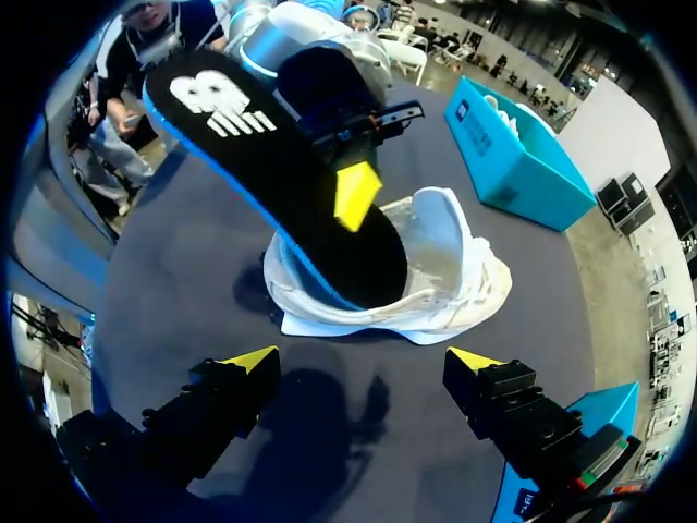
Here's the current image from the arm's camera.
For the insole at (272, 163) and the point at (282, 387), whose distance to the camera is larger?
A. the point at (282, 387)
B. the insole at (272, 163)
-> A. the point at (282, 387)
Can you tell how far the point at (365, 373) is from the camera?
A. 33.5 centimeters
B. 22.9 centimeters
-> B. 22.9 centimeters
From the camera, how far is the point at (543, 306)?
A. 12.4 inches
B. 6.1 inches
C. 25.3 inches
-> A. 12.4 inches
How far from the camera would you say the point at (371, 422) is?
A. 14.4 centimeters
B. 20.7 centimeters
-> B. 20.7 centimeters
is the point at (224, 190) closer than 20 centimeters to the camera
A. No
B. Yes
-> A. No
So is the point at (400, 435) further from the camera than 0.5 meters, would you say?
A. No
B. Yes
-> A. No
